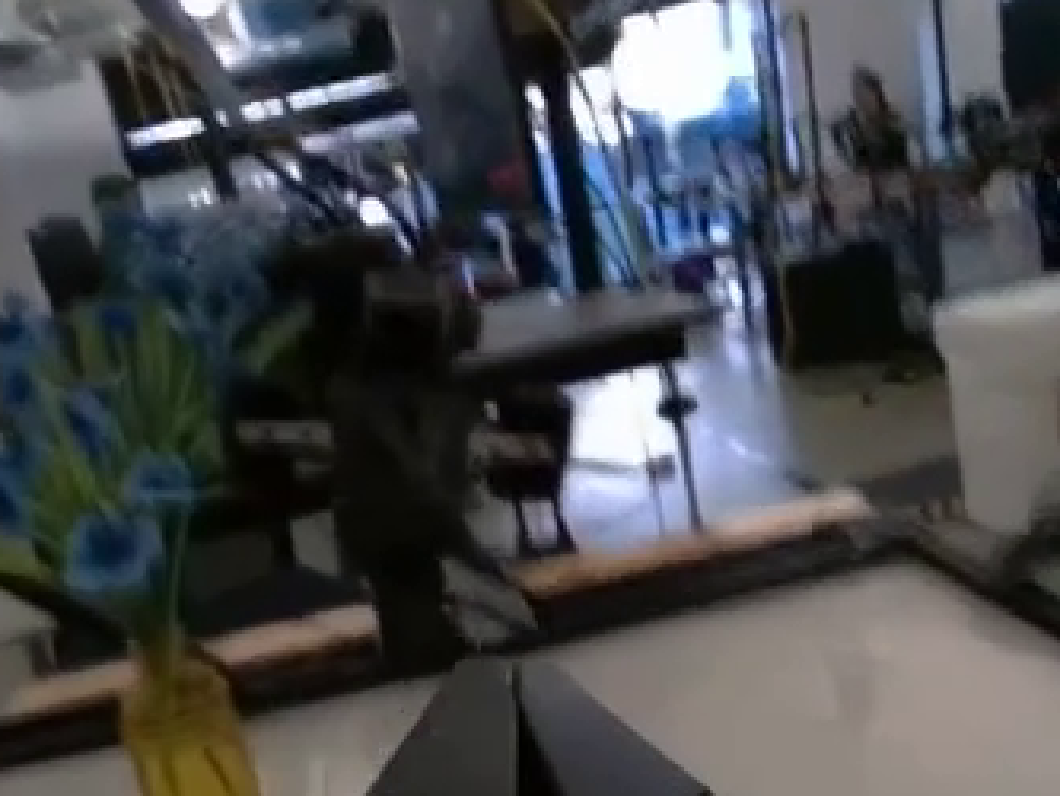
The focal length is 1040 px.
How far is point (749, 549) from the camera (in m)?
0.811
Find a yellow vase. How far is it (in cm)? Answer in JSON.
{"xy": [183, 727], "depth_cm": 54.9}
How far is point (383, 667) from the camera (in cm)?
75.1
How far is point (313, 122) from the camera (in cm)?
519.3
